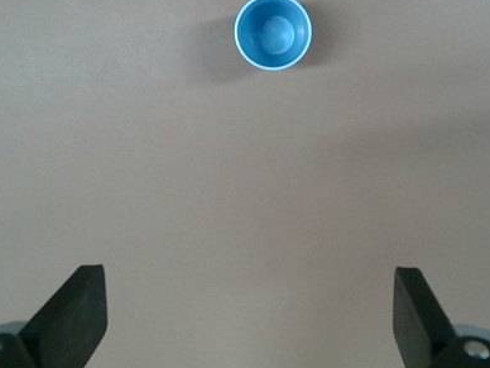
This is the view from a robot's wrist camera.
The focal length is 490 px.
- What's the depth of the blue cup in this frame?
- ~58.1 cm
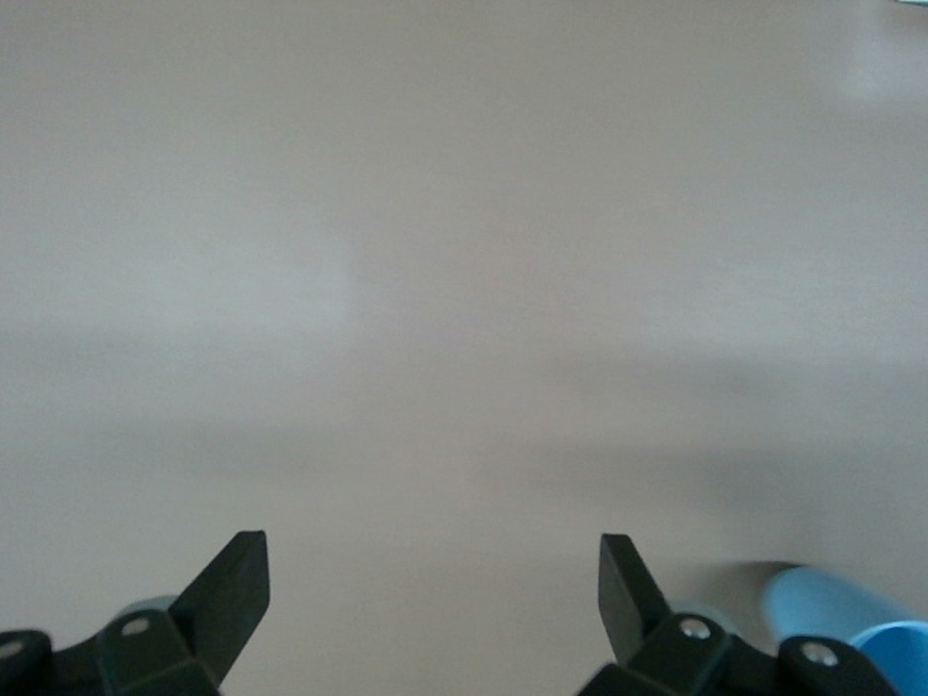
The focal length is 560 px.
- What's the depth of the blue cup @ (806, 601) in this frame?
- ~36.5 cm
